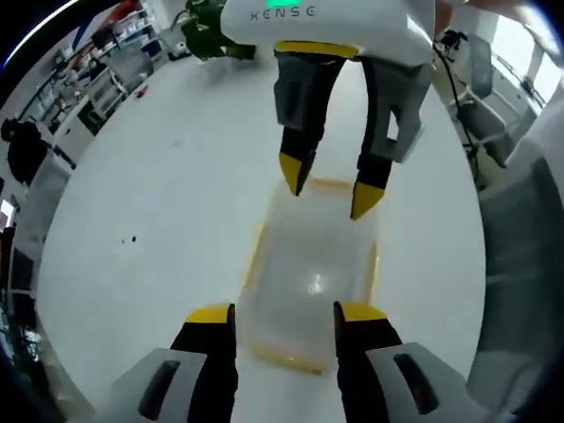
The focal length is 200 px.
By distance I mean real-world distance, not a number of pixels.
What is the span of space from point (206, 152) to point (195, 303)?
0.253m

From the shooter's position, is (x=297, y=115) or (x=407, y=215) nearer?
(x=297, y=115)

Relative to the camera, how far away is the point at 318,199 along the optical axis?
0.270 meters

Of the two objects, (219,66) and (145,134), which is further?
(219,66)

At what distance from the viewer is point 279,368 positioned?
0.183 metres

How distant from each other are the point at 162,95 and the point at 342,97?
1.874ft

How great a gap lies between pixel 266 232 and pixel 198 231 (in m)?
0.100

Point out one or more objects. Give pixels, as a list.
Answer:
- plant [209, 34]

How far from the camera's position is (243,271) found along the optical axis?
239 millimetres

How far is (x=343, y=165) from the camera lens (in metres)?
0.290

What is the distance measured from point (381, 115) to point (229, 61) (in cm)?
69.0

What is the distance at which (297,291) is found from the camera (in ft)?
0.728

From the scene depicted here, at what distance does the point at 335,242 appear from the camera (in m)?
0.242

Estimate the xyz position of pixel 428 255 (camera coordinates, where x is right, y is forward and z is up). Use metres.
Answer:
(0.199, 0.215, -0.060)

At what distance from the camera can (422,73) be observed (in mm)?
61

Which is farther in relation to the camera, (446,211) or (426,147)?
(426,147)

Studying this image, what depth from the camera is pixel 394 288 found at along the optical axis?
0.678 feet

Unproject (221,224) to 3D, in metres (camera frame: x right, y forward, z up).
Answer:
(-0.084, 0.271, -0.018)
